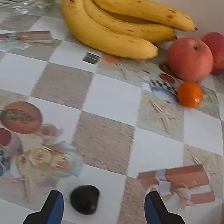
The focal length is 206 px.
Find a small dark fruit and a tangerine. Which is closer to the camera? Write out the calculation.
Small dark fruit: at (84, 199), depth ≈ 17.8 cm
Tangerine: at (189, 95), depth ≈ 24.8 cm
Depths: 17.8 < 24.8
Closer to the camera: small dark fruit
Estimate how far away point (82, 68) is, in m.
0.26
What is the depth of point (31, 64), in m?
0.25
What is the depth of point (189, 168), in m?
0.23
